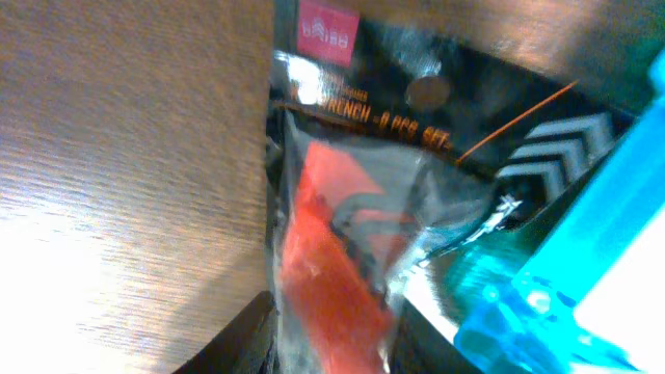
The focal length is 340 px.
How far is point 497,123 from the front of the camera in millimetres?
97

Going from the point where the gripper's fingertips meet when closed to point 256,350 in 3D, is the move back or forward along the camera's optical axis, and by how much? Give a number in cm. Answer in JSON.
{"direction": "back", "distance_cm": 2.1}

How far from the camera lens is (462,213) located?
0.097 metres

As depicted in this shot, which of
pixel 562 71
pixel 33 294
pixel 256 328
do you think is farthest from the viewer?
pixel 33 294

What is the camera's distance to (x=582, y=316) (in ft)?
0.275

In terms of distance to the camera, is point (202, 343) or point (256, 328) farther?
point (202, 343)

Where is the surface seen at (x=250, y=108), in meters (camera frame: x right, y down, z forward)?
(-0.023, -0.022, 0.097)

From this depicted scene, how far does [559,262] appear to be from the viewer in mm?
91

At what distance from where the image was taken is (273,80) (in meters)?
0.095

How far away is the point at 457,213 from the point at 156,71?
0.094 metres

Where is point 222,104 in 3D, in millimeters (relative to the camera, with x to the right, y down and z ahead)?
(-31, -24, 97)

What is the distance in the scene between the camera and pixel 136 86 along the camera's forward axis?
9.5 centimetres

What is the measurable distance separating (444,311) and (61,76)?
14.3 centimetres

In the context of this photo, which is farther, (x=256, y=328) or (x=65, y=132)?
(x=65, y=132)

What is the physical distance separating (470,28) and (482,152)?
34 mm

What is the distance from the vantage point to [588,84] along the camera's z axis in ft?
0.311

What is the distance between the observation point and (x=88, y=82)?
0.095m

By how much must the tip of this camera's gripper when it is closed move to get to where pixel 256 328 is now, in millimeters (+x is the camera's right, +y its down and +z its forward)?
(-16, -4, -22)

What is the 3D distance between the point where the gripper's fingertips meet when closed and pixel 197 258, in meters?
0.049

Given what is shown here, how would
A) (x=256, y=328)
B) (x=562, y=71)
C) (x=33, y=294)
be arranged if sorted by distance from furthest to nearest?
(x=33, y=294) > (x=562, y=71) > (x=256, y=328)

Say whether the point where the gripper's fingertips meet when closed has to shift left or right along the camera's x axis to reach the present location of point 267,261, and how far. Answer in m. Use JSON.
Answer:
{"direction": "left", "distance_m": 0.021}

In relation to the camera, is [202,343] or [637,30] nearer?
[637,30]

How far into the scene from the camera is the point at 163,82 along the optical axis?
0.095 m

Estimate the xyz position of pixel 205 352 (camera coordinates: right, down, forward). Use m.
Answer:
(-0.023, 0.030, 0.061)

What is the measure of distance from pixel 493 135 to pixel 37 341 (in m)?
0.176

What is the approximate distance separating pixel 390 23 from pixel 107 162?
0.093 meters

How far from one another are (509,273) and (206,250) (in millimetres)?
102
